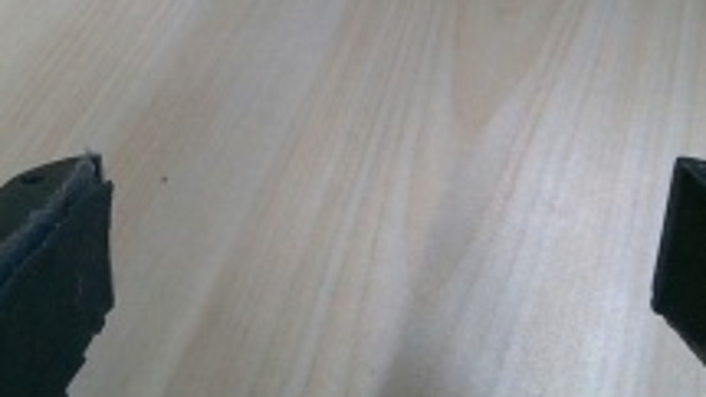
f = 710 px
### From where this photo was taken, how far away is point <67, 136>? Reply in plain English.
Point <67, 136> sits about 14.2 centimeters away.

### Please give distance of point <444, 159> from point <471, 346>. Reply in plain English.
My estimate is 4.1 centimeters.

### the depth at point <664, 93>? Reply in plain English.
It's about 17.6 centimeters away.

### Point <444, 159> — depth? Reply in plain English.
Somewhere near 15.6 centimeters.

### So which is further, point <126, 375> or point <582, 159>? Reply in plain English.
Farther: point <582, 159>

